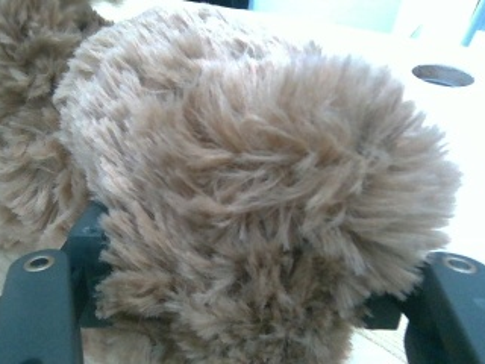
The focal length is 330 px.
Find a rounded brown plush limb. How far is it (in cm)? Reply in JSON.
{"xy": [273, 178], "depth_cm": 6.8}
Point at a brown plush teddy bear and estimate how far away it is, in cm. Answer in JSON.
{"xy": [249, 144], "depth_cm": 6.9}
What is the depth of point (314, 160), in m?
0.067
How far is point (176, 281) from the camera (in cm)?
7.0
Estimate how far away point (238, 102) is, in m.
0.071
